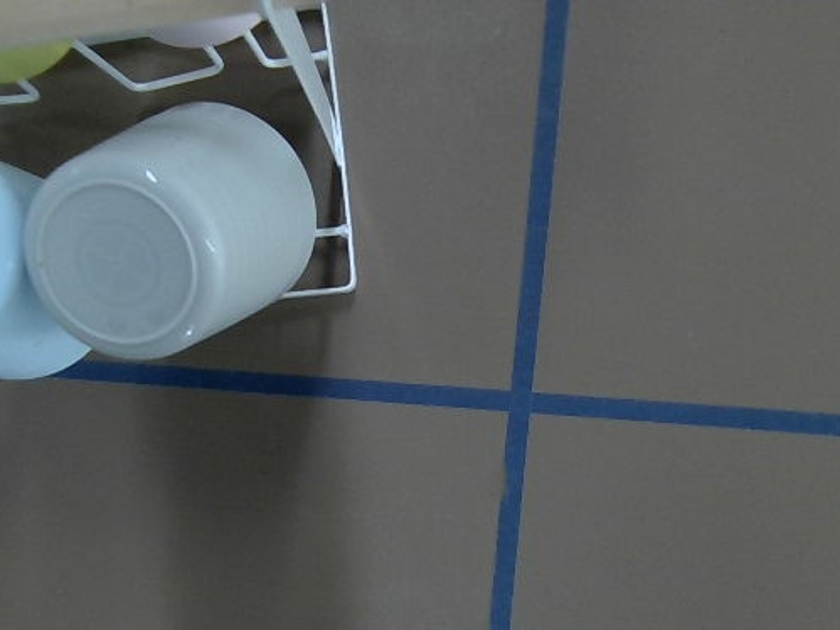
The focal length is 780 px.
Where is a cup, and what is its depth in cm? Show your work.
Position in the image: (174, 228)
Opposite edges: (123, 134), (220, 328)
Apparent span = √((220 − 123)² + (328 − 134)²) = 217 px
True span ≈ 6.0 cm
Depth = focal length × true span ÷ apparent span = 780 × 6.0 ÷ 217 = 21.6 cm
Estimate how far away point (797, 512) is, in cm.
35.5
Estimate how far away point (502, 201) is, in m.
0.355
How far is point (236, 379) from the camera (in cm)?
37.0
